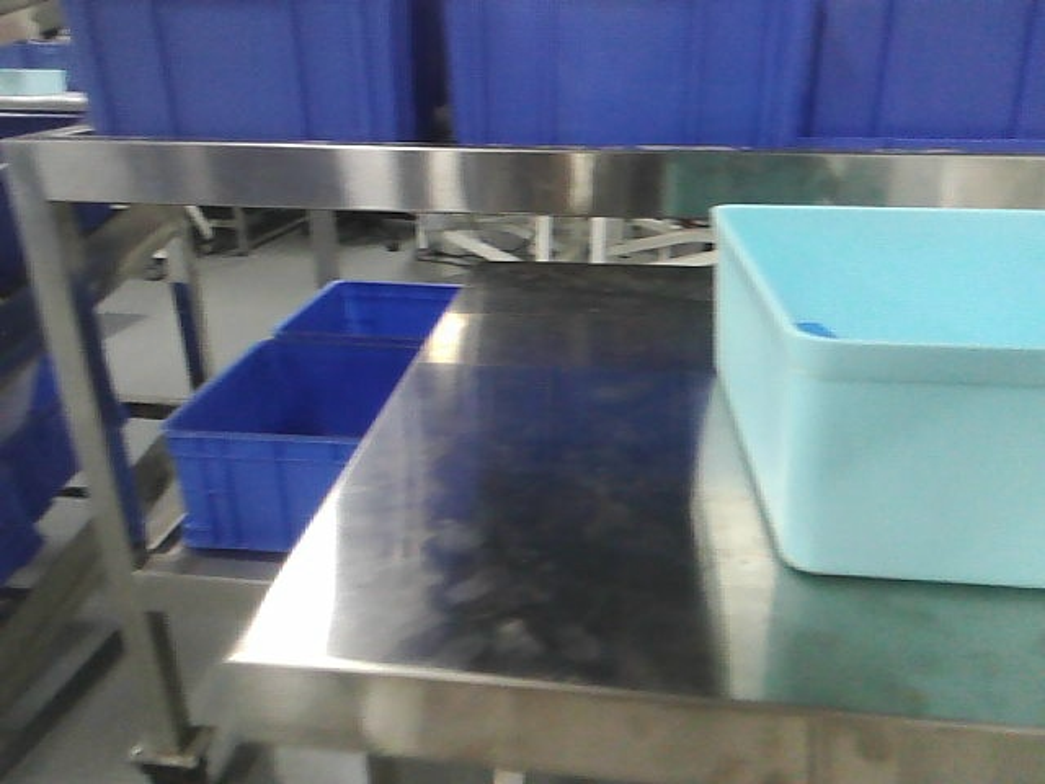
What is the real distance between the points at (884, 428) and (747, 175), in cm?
46.7
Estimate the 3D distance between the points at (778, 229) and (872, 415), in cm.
23.5
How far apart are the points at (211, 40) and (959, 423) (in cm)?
74.7
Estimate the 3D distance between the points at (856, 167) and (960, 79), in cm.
24.9
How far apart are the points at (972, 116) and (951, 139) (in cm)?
3.1
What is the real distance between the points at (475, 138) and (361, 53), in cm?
13.0
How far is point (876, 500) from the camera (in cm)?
29.2
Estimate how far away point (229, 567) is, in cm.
97.4
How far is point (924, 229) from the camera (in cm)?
47.5
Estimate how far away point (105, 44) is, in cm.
78.0
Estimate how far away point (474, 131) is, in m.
0.784
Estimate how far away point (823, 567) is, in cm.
30.6
